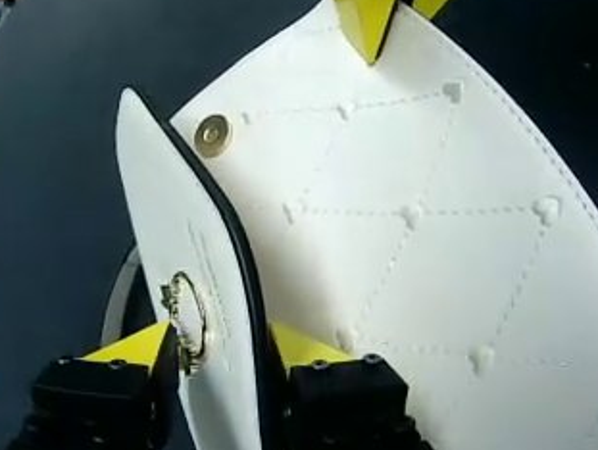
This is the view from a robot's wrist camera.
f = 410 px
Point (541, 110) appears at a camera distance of 15 centimetres.
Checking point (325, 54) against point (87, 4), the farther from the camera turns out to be point (87, 4).
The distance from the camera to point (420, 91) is 13 centimetres.
